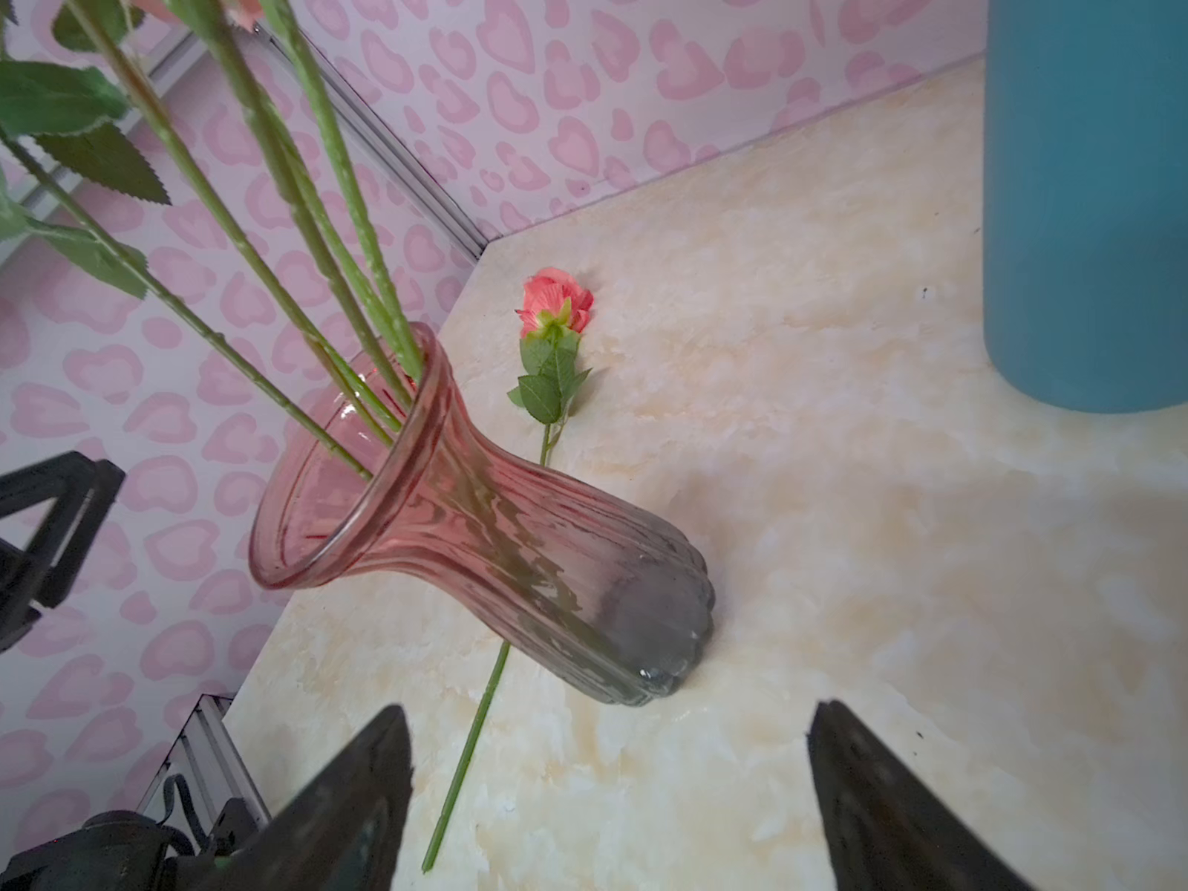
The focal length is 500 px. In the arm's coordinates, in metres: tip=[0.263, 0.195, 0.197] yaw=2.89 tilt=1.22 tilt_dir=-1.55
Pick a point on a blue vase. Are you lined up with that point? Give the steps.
Blue vase: at (1149, 201)
Spot straight below the gripper: (857, 803)
Error right in the picture ≈ 0.155 m
Error up in the picture ≈ 0.131 m
Picture right, in the arm's axes = (cos(yaw), sin(yaw)) = (cos(2.89), sin(2.89)) = (-0.969, 0.249)
Picture up, in the arm's axes = (-sin(yaw), cos(yaw)) = (-0.249, -0.969)
Move = error right × picture right + error up × picture up = 0.155 × (-0.969, 0.249) + 0.131 × (-0.249, -0.969) = (-0.183, -0.088) m
Target = tip + move = (0.263, 0.195) + (-0.183, -0.088) = (0.080, 0.107) m
Distance to move = √((-0.183)² + (-0.088)²) = 0.203 m
Lined up (within 0.02 m)? 0.203 ≥ 0.02, so no
